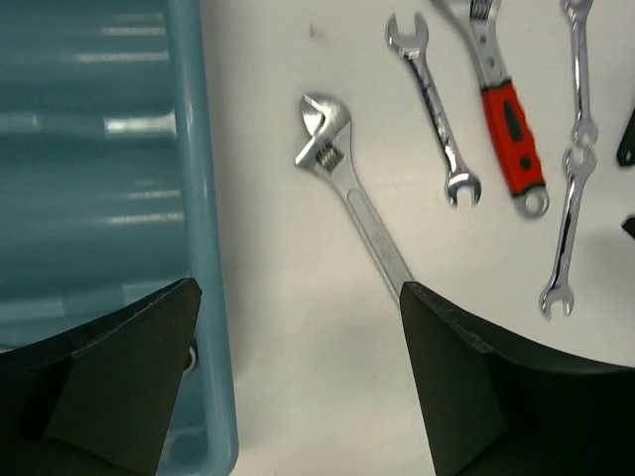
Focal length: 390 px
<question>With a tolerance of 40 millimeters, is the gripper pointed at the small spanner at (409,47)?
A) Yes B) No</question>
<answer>B) No</answer>
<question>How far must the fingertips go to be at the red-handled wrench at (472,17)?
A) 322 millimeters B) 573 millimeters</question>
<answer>A) 322 millimeters</answer>
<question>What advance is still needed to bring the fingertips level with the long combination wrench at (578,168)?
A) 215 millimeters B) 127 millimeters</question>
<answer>A) 215 millimeters</answer>
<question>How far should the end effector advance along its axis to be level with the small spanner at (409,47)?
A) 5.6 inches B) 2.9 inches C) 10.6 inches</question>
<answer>C) 10.6 inches</answer>
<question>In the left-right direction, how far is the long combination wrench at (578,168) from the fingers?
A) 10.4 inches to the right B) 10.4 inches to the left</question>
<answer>A) 10.4 inches to the right</answer>
